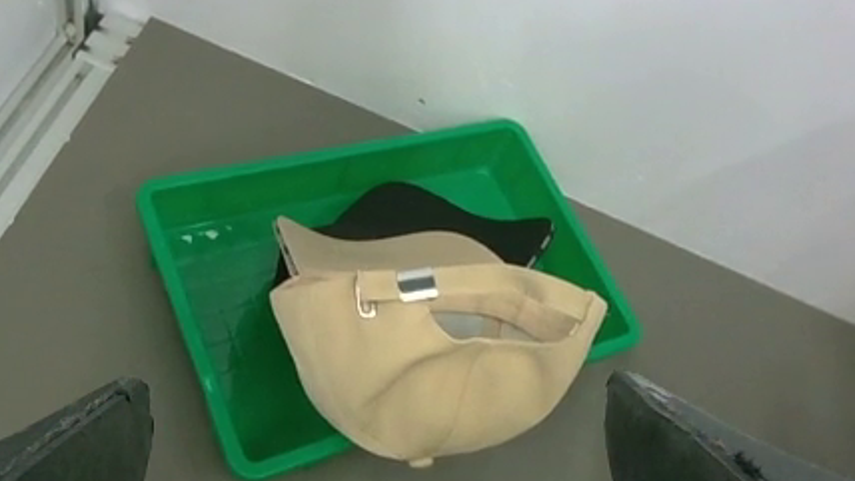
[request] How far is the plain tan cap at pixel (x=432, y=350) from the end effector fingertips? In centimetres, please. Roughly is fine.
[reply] The fingertips are 28 cm from the plain tan cap at pixel (x=432, y=350).
